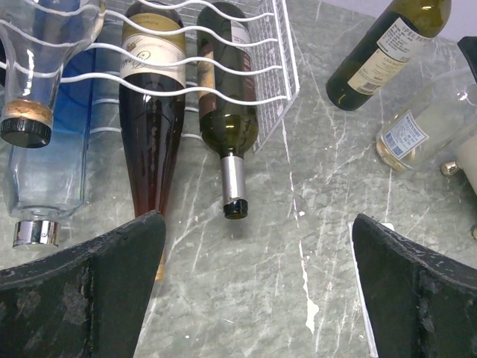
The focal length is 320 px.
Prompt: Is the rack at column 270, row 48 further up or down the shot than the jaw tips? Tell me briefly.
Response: In the shot, the rack at column 270, row 48 appears further up.

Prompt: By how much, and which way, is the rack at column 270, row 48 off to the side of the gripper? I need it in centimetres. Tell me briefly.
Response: 0.3 cm right, approximately.

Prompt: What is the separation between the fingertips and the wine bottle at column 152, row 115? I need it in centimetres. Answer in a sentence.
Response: Distance is 25.0 cm.

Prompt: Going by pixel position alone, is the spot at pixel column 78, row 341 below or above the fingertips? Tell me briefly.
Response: The spot at pixel column 78, row 341 appears below the fingertips in the picture.

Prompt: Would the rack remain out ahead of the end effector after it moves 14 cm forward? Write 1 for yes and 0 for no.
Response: 1

